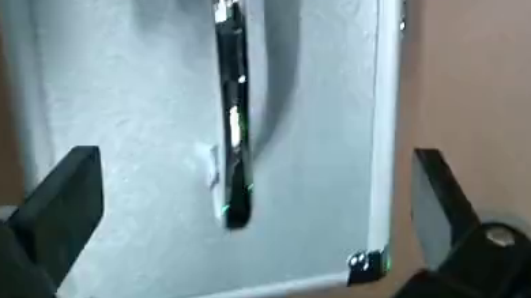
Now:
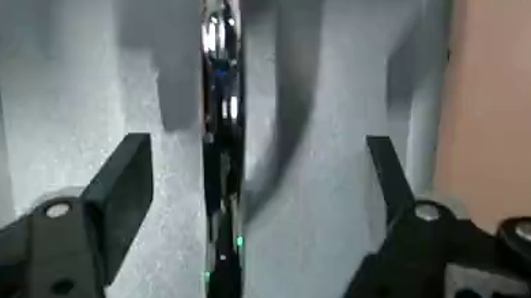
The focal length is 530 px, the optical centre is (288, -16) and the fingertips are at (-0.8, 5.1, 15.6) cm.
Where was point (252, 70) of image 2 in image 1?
[250, 36]
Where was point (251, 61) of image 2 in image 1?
[249, 28]
